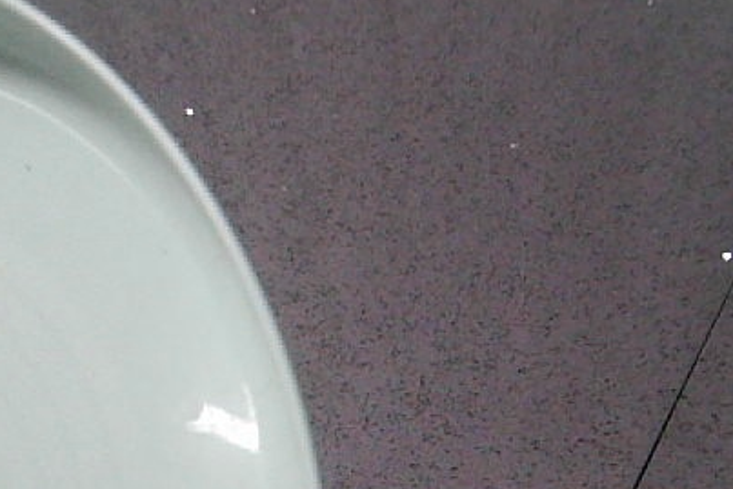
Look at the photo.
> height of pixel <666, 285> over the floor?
Approximately 0.0 centimeters
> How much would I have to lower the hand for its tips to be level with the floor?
Approximately 28.0 centimeters
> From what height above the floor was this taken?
Approximately 39.4 centimeters
